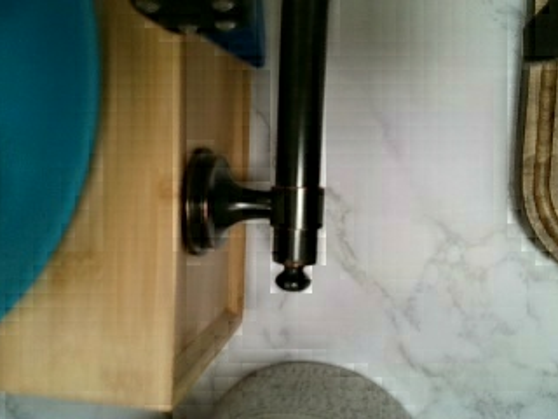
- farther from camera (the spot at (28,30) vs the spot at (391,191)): the spot at (391,191)
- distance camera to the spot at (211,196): 23.8cm
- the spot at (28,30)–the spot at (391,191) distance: 21.0cm
